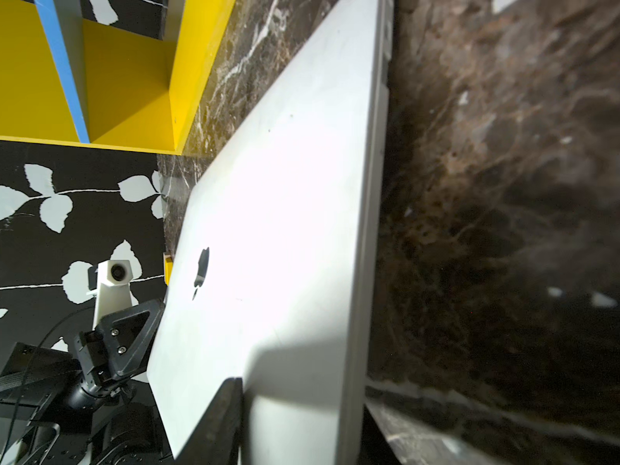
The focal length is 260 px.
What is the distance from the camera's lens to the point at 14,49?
1.044 ft

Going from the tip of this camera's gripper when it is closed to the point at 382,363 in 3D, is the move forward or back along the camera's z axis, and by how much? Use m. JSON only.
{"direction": "forward", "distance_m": 0.026}

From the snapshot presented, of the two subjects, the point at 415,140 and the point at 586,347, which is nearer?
the point at 586,347

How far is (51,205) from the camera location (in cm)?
57.3

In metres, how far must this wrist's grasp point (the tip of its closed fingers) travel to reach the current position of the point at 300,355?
0.025

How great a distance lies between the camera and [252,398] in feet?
0.288

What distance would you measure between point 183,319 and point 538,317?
0.209m

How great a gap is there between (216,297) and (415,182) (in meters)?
0.118

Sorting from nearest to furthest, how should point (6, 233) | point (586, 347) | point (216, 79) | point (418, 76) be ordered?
1. point (586, 347)
2. point (418, 76)
3. point (216, 79)
4. point (6, 233)

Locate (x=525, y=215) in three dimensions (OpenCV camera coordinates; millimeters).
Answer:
(59, -4, 78)

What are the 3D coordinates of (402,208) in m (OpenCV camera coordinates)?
(0.036, -0.009, 0.107)

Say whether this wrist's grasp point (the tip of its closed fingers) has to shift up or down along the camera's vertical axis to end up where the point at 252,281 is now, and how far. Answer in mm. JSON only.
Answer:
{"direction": "up", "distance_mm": 32}

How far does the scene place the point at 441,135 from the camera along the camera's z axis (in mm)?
94

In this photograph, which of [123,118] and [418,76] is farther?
[123,118]

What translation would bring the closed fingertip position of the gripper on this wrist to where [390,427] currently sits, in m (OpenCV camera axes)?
(0.044, 0.029, 0.025)

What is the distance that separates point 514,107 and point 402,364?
92mm

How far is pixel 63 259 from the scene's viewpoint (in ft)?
1.877

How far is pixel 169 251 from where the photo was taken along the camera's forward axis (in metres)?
0.636

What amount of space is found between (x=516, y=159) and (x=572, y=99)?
0.015 meters

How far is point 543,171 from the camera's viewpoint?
75mm

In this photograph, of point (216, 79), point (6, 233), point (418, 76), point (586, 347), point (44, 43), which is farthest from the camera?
point (6, 233)

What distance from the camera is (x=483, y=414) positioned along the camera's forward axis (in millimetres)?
89

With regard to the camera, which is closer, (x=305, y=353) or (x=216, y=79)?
(x=305, y=353)

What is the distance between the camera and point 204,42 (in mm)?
268

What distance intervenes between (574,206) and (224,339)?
12.9cm

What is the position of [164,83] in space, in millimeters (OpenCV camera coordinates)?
(-240, -227, 408)

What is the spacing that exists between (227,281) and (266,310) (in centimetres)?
5.1
